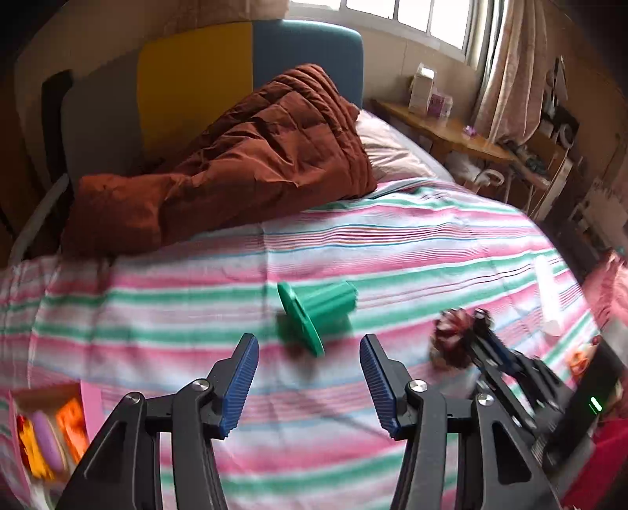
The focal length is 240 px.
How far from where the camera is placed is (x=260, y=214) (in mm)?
288

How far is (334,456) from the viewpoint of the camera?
148 millimetres

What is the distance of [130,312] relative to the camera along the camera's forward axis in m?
0.20

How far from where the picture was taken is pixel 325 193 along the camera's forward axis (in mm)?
311

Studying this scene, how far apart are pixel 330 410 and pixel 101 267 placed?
1.066 ft

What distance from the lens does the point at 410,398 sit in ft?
0.23

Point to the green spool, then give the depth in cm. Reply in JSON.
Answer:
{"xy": [316, 312], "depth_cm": 19.3}

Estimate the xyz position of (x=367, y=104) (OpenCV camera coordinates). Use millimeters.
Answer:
(275, -799, 903)

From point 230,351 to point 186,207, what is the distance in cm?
16.9

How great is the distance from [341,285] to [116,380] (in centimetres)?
23.4

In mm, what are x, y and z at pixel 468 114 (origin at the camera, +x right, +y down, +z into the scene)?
(984, -981, 991)

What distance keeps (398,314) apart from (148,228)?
0.972 ft

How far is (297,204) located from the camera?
30.2 centimetres

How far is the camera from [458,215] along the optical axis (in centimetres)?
34.7

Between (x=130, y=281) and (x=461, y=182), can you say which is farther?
(x=461, y=182)

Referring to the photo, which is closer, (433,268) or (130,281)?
(130,281)

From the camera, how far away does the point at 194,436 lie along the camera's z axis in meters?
0.05

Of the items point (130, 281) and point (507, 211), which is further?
point (507, 211)

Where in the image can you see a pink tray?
(91, 396)
